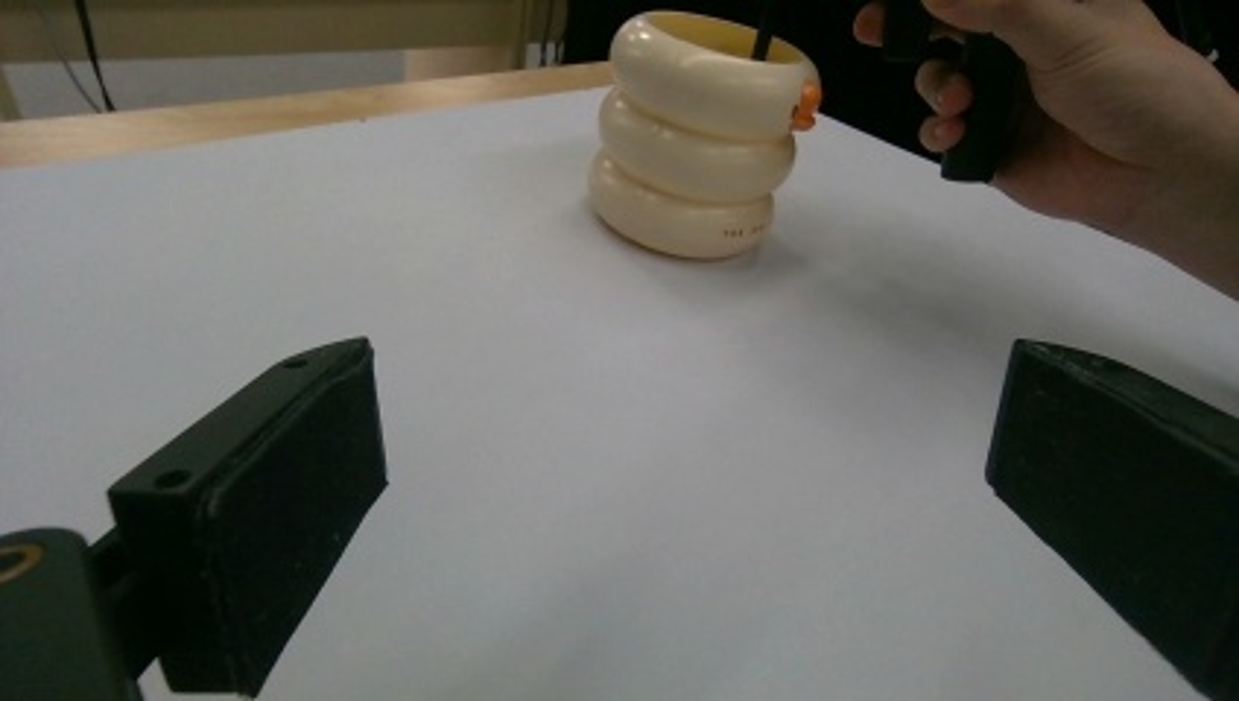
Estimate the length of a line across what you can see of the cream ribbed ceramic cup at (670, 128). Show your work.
Physical size ≈ 9.5 cm
Opposite edges: (604, 106), (789, 168)
Size in the image = √((789 − 604)² + (168 − 106)²) = 195 px
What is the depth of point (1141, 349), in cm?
34.6
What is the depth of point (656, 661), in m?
0.166
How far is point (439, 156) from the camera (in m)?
0.367
